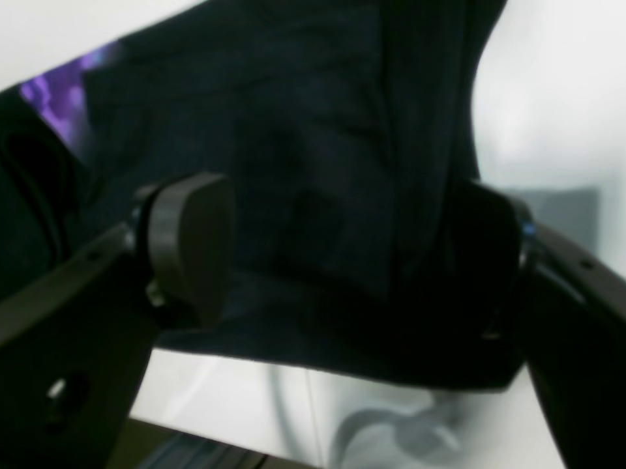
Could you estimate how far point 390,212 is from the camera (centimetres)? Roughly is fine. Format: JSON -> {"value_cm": 16}
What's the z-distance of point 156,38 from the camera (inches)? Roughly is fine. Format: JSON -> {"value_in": 7}
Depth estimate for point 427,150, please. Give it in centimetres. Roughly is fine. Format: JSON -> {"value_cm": 14}
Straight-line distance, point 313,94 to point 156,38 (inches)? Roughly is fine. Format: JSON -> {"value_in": 4}
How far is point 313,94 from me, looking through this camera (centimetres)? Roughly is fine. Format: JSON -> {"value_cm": 16}
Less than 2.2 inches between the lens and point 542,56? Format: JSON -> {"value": false}
